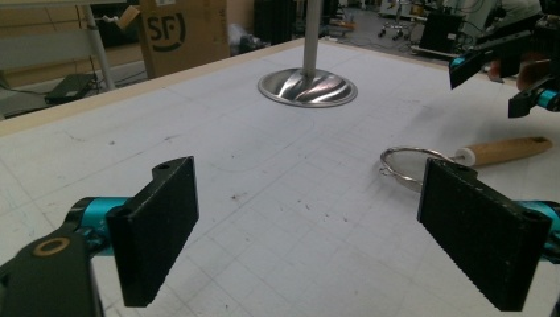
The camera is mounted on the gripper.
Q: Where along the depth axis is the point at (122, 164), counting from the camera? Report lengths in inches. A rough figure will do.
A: 10
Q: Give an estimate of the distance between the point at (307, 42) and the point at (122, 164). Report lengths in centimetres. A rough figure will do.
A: 28
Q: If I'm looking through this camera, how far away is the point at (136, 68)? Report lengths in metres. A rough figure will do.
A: 2.30
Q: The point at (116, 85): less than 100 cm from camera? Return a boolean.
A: False
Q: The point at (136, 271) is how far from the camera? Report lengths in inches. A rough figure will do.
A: 3
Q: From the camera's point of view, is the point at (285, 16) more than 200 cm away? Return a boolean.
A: True
